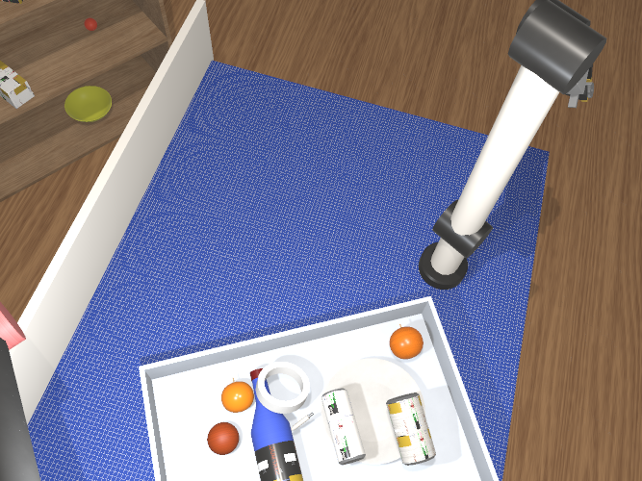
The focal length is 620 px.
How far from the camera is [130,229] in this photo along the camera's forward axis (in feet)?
4.645

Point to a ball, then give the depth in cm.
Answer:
[222,438], 115.6 cm

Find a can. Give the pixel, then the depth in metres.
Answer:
(343, 426), 1.159 metres

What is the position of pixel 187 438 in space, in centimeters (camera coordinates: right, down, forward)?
(-25.9, 38.4, 120.9)

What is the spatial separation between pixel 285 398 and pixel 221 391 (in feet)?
0.422

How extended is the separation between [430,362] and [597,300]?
1037mm

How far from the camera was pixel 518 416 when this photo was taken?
187.0 centimetres

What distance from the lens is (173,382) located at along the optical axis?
1.258m

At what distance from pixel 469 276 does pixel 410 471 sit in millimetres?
453

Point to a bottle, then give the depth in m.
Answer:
(278, 468), 1.119 m

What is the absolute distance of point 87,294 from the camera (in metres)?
1.310

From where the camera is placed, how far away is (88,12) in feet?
6.876

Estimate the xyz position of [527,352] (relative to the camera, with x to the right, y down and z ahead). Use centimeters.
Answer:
(66.6, 36.1, 196.6)

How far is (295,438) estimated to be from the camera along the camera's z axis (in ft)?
3.998

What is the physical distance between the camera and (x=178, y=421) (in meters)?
1.223

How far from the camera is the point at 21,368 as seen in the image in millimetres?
1130

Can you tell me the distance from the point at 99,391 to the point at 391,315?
0.607m
